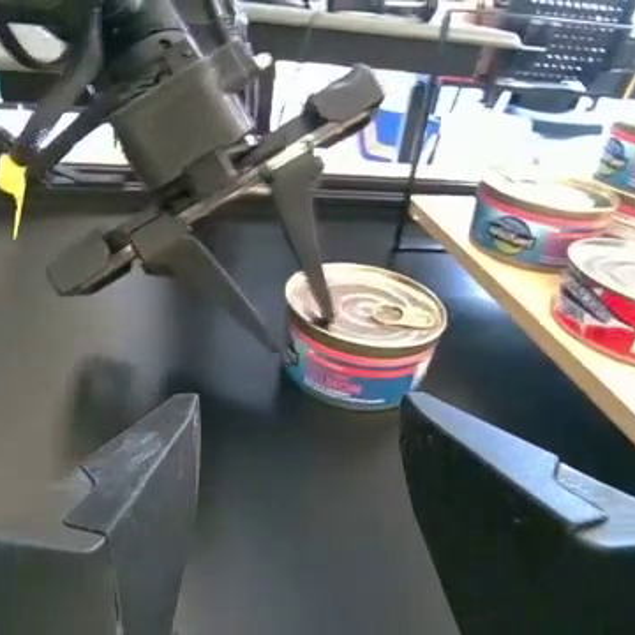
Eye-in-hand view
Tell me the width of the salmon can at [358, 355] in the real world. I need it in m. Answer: 0.072 metres
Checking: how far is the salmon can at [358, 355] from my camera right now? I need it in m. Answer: 0.270 metres
